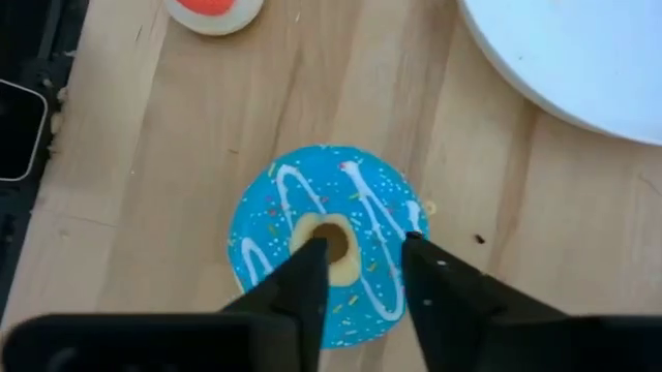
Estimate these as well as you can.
Input: Break down the path from the hand to the white mini donut at x=208, y=25 into its three gripper-frame parts. [centimeters] Roughly is fine. Use signs: + is right and up and forward.
Output: (-7, 7, 7)
Input: In gripper-forward terms, how far away is the blue donut at x=323, y=180 from the tips (centimeters)? Roughly is fine.
Output: 3
Input: which way in the cam pic up or down so the jaws face the blue donut at x=323, y=180
Output: up
